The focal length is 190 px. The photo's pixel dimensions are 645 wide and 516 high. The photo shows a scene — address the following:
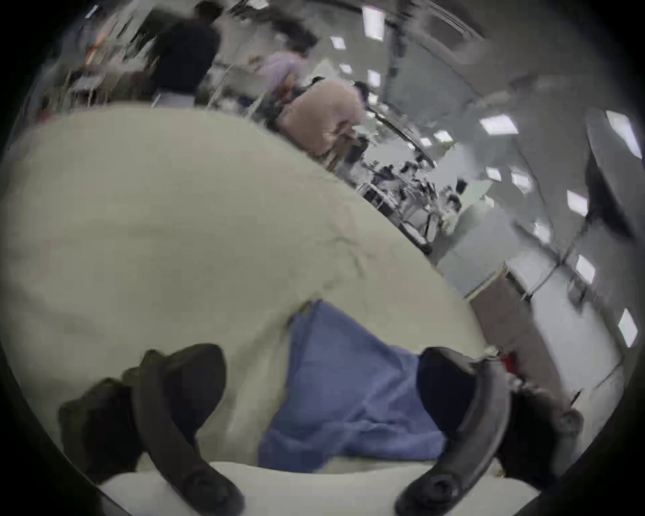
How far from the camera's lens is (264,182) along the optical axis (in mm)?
312

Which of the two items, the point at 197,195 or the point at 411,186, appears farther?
the point at 411,186

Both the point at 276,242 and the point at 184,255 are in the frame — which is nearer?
the point at 184,255

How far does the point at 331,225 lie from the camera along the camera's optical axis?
14.12 inches

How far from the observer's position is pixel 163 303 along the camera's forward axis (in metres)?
0.102

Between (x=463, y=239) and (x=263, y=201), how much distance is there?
11.034 feet

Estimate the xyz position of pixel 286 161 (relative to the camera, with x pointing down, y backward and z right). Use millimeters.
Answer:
(-261, -472, -96)

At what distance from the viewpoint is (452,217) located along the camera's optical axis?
2.777 meters

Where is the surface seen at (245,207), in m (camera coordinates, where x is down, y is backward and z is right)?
(-0.066, -0.234, -0.100)

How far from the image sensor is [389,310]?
28.8 cm

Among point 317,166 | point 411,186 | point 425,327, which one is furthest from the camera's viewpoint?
point 411,186

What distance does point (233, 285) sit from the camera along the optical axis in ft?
0.497

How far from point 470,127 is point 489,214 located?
420.6cm

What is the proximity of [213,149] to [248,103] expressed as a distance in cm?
120.7

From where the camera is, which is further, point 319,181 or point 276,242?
point 319,181

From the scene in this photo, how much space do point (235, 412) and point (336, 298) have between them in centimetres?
16.5

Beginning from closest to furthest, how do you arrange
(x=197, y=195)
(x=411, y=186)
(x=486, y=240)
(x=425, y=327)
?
(x=197, y=195) → (x=425, y=327) → (x=486, y=240) → (x=411, y=186)

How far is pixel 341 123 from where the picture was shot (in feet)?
3.545

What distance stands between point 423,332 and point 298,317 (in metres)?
0.285

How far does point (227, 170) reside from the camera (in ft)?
0.874

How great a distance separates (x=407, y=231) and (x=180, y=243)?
118.38 inches

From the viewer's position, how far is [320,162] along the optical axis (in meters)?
1.482

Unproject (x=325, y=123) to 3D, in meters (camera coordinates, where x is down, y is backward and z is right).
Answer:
(-0.854, -1.033, 0.020)
